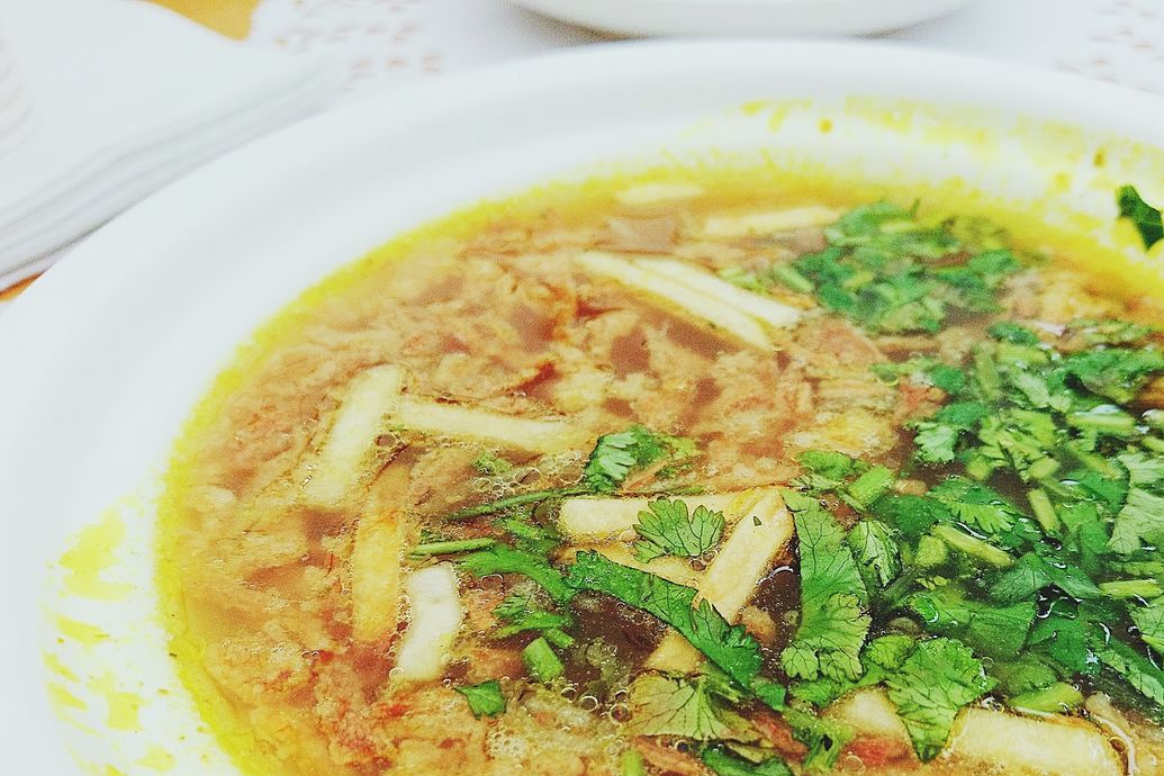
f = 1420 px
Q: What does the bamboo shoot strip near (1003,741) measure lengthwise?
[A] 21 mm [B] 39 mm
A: B
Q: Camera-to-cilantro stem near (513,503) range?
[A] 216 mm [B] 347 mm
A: A
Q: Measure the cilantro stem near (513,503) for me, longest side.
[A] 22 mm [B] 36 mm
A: A
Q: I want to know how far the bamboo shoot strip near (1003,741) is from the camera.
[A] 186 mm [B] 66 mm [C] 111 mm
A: A
